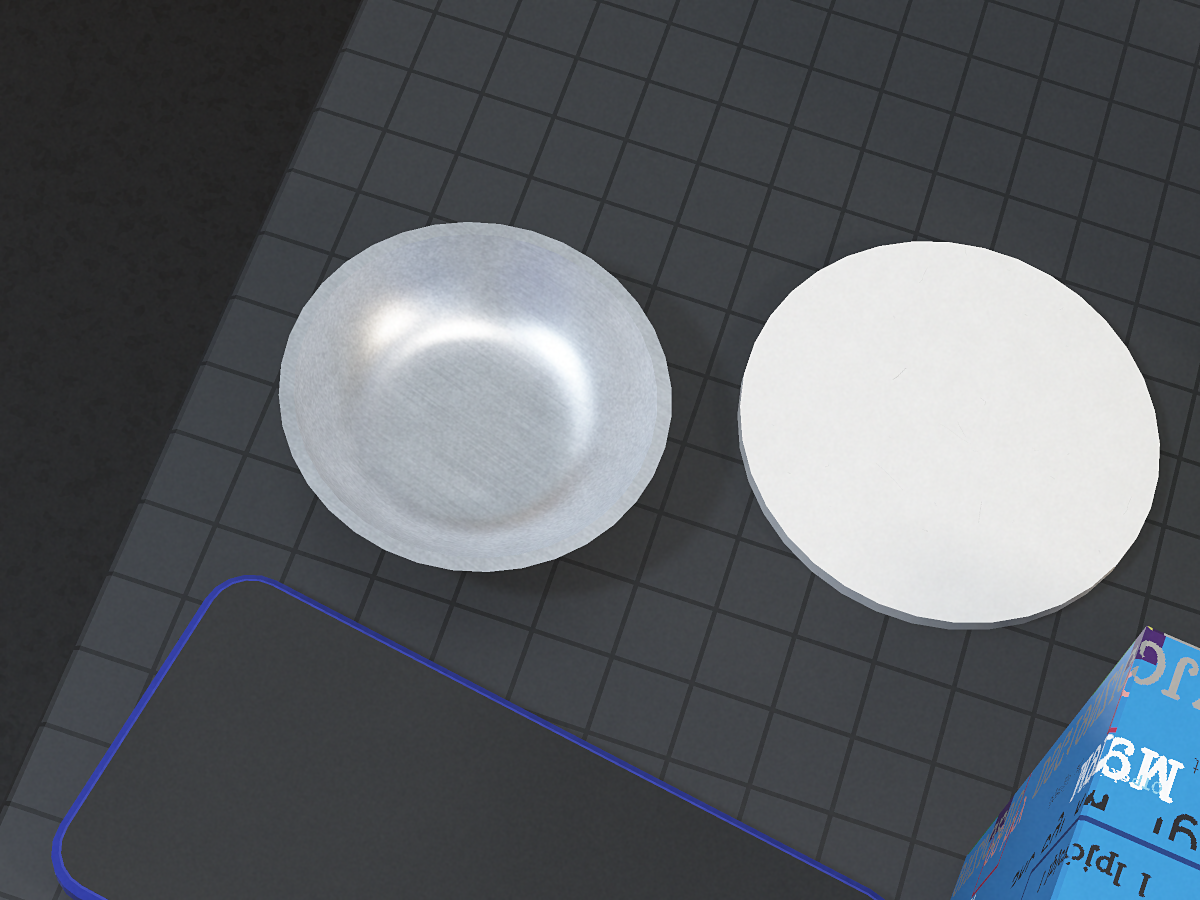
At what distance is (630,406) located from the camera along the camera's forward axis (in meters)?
0.529

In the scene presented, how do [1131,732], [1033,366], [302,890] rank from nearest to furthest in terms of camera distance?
[1131,732]
[302,890]
[1033,366]

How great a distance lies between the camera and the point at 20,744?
44.01 inches

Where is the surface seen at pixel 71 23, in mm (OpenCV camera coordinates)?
(-270, -218, 1286)

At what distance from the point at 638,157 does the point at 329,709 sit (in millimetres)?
152

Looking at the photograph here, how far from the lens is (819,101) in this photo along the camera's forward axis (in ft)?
1.915

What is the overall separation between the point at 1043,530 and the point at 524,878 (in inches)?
5.36

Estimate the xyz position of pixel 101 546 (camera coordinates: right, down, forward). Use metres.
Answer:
(-0.230, 0.045, 1.163)

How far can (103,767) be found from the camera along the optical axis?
0.489 meters

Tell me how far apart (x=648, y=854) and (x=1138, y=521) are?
0.132 m

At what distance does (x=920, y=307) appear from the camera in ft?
1.829

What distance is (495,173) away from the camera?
1.859ft

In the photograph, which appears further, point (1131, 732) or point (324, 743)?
point (324, 743)

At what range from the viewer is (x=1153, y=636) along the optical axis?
0.394m

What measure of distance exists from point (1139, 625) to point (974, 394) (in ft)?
0.200

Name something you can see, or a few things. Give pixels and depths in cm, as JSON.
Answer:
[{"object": "coaster", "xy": [948, 435], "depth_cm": 54.4}]

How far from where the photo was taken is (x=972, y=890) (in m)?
0.473
